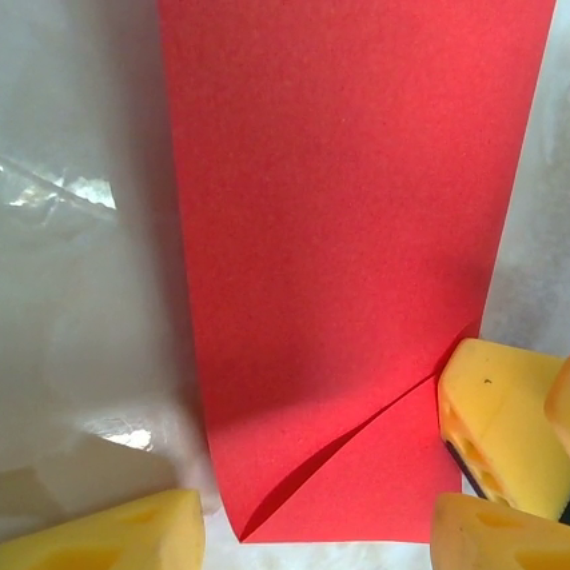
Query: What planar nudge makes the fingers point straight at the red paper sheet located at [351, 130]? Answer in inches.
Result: right by 0.2 in / up by 2.5 in
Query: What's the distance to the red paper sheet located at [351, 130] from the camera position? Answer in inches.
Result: 3.6 in
